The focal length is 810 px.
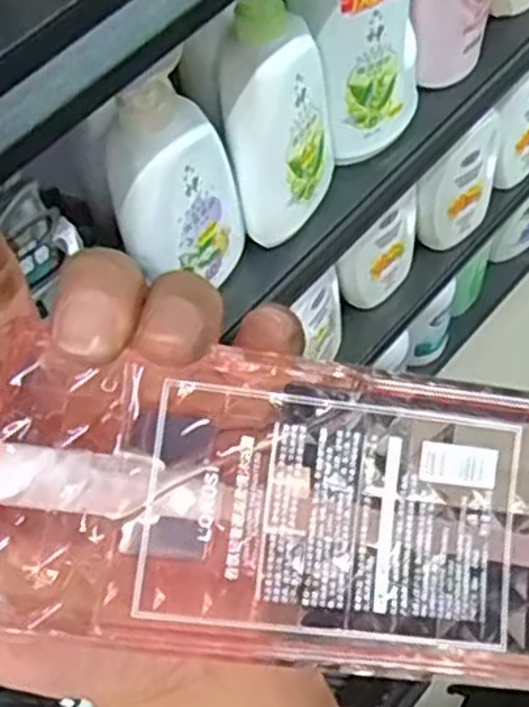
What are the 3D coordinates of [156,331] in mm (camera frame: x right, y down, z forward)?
(-24, -5, 182)

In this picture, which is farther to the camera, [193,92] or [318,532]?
[193,92]

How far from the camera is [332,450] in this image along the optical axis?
7.80 inches

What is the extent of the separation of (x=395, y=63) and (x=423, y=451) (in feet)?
1.78

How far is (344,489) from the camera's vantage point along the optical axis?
0.647 ft

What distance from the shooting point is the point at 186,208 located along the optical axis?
59.0cm

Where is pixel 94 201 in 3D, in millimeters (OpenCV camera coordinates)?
(-132, -117, 642)

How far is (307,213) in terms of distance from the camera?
0.71 metres

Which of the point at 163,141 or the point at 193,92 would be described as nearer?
the point at 163,141

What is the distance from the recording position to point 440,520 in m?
0.20

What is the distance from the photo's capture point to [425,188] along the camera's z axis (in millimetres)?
1000

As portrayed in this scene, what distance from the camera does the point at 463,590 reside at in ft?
0.64

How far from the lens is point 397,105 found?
72.0cm

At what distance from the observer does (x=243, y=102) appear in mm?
585

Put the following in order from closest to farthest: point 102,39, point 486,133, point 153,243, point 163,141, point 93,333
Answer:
point 93,333 < point 102,39 < point 163,141 < point 153,243 < point 486,133

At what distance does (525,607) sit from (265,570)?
0.07 meters

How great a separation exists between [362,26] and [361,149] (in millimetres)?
124

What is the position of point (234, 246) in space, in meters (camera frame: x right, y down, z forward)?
(-0.025, -0.089, 0.680)

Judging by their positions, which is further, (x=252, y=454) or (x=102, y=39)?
(x=102, y=39)

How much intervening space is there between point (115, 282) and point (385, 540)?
0.293 feet

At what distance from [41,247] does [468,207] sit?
0.71m

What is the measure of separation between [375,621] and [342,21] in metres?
0.52

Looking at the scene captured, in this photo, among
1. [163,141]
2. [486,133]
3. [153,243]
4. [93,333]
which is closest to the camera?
[93,333]
